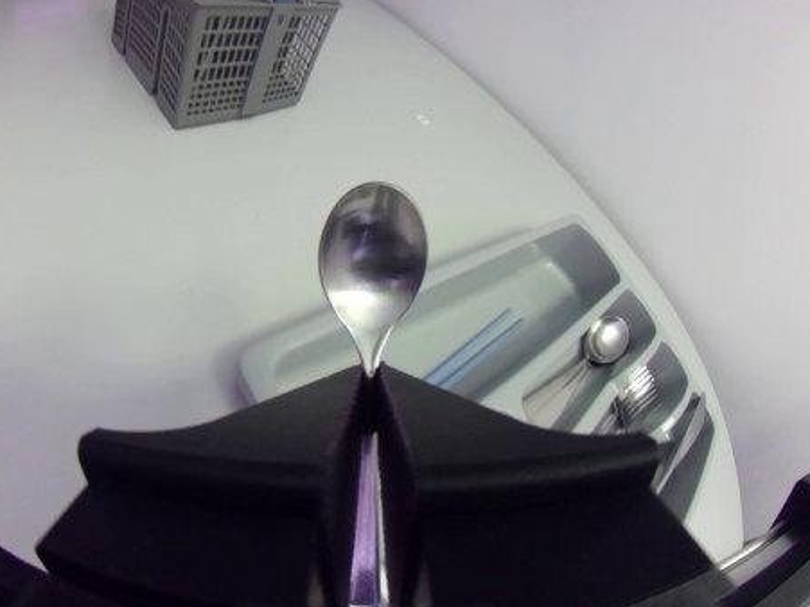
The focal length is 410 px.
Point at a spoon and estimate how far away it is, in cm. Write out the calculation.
Location: (372, 259)
Edge pixels: (320, 250), (414, 300)
Apparent size = √((414 − 320)² + (300 − 250)²) = 106 px
Physical size ≈ 2.7 cm
Distance = focal length × physical size / apparent size = 410 × 2.7 / 106 = 10.4 cm
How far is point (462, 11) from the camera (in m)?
0.68
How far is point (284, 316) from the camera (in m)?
0.25
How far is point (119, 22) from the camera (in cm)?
31.9
